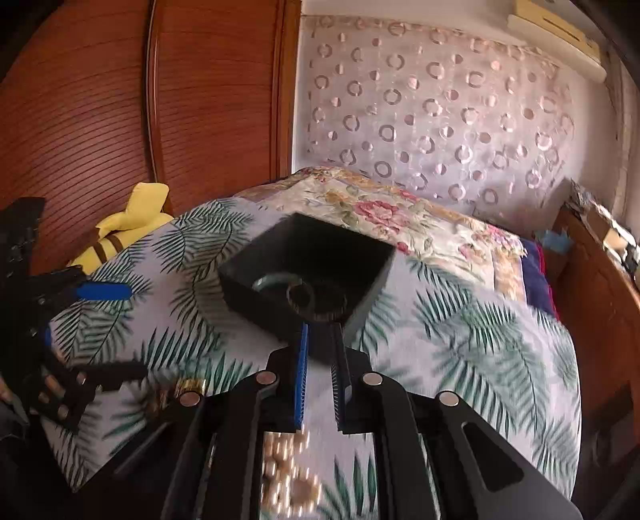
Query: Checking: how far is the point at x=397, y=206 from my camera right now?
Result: 117.1 cm.
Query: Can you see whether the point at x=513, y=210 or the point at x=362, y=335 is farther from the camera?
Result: The point at x=513, y=210.
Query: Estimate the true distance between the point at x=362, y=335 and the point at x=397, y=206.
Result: 107.8 cm.
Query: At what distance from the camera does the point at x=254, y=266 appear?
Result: 25.0 cm.
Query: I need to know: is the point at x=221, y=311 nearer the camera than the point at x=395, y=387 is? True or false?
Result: False.
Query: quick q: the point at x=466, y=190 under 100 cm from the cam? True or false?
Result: False.
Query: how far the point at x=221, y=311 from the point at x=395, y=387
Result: 20.8 cm.
